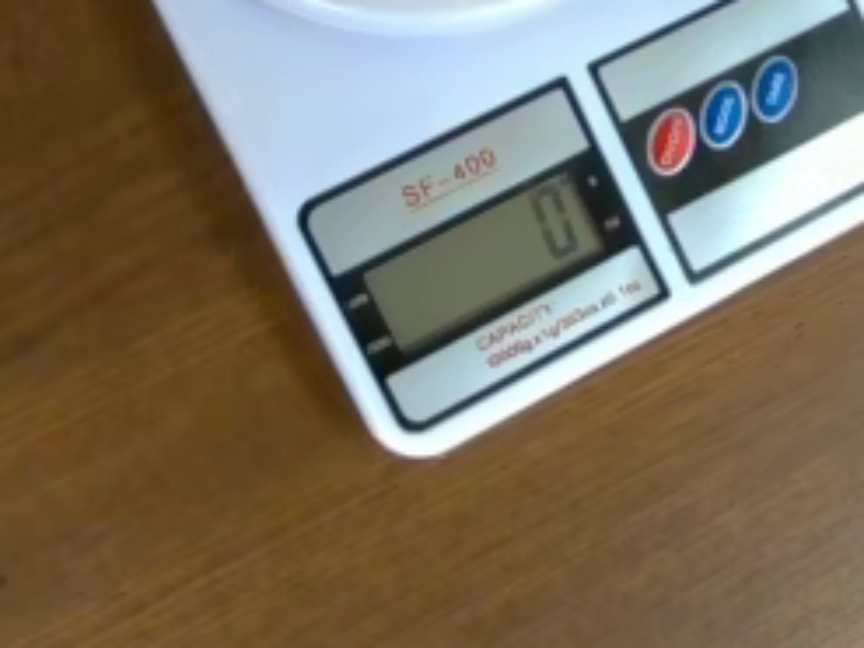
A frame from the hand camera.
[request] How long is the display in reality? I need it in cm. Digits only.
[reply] 5.1
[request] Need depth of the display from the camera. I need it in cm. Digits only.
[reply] 25.0
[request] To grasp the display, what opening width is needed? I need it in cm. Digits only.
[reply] 1.9
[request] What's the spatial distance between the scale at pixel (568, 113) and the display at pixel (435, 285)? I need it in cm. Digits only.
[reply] 4.9
